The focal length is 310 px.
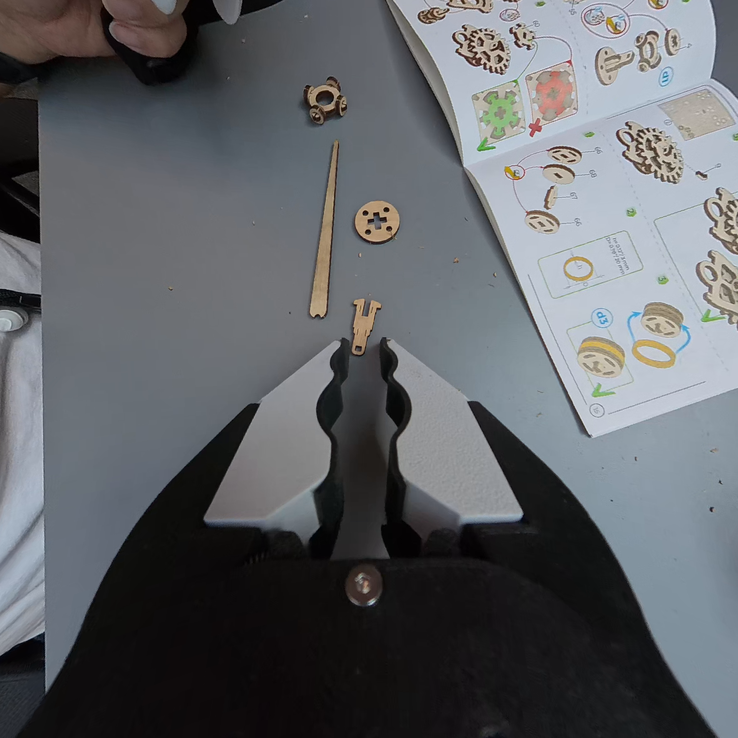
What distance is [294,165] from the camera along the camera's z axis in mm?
178

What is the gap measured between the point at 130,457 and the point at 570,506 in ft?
0.610

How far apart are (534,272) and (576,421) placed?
75 millimetres

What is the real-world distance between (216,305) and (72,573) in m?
0.145

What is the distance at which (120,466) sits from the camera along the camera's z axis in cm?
15.4

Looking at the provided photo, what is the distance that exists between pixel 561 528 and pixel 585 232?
0.511 ft

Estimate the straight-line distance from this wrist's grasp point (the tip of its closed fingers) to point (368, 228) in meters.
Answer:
0.063

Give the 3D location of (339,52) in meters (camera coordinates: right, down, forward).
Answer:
(-0.018, -0.193, 0.189)

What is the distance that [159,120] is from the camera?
18.9cm

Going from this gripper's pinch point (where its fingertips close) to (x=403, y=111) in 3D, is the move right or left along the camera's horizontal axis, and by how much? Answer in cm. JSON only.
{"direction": "right", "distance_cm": 2.1}

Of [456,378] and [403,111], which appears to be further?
[403,111]

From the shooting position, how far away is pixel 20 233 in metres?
0.427

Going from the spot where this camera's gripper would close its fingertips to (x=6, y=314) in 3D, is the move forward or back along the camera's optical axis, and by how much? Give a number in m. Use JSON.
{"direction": "forward", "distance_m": 0.026}

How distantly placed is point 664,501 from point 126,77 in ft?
1.242

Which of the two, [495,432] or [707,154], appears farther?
[707,154]

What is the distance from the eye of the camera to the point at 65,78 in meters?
0.200

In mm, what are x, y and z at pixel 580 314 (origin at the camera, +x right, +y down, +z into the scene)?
(104, -27, 152)

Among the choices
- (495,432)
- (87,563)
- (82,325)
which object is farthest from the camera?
(82,325)

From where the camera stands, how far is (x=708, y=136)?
16.0 cm

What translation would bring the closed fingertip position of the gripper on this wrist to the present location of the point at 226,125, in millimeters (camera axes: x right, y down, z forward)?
(-84, -133, 33)

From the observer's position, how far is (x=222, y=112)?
0.615ft

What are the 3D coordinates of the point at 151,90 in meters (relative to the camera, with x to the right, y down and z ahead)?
(-0.136, -0.174, 0.194)

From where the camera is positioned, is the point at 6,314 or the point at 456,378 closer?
the point at 456,378

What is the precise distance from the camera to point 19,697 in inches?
9.69

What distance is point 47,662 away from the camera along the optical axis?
14.1cm

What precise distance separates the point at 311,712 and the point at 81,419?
0.187 meters

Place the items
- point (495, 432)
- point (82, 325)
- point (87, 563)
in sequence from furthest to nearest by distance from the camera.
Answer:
1. point (82, 325)
2. point (87, 563)
3. point (495, 432)
